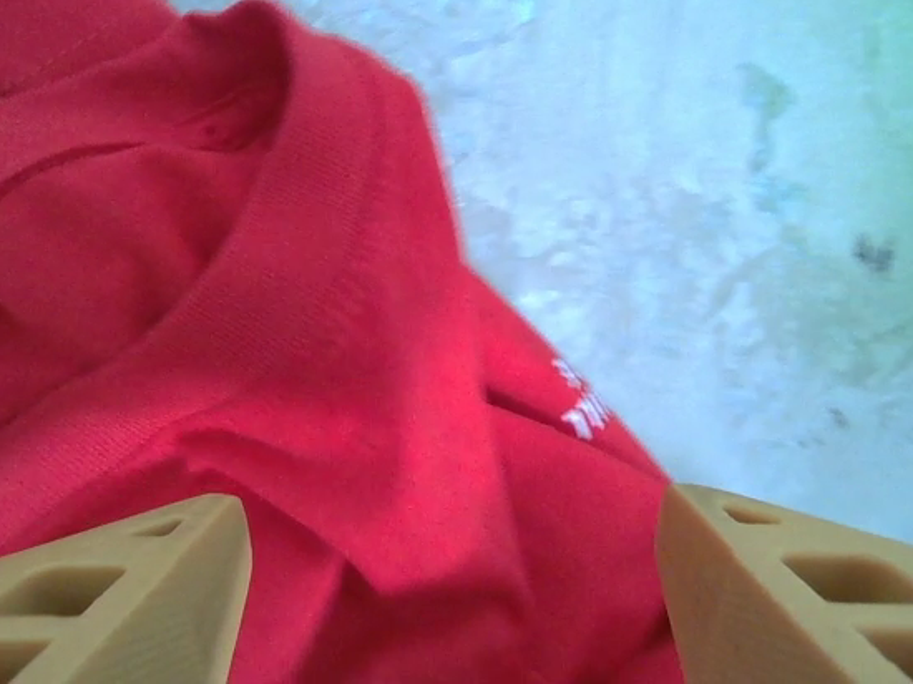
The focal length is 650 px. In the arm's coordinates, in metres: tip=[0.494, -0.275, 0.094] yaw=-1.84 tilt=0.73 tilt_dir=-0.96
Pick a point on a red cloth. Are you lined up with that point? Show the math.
Red cloth: at (249, 302)
Going straight down, the gripper lands at: (350, 471)
Offset right in the image ≈ -0.020 m
Offset up in the image ≈ 0.033 m
Image right, in the arm's axes = (cos(yaw), sin(yaw)) = (cos(-1.84), sin(-1.84)) = (-0.266, -0.964)
Image up, in the arm's axes = (-sin(yaw), cos(yaw)) = (0.964, -0.266)
Move = offset right · image right + offset up · image up = -0.020 · (-0.266, -0.964) + 0.033 · (0.964, -0.266) = (0.037, 0.011) m
Goal = tip + move = (0.494, -0.275) + (0.037, 0.011) = (0.531, -0.264) m
Distance to move = √(0.037² + 0.011²) = 0.039 m
Lined up (within 0.02 m)? 0.039 ≥ 0.02, so no
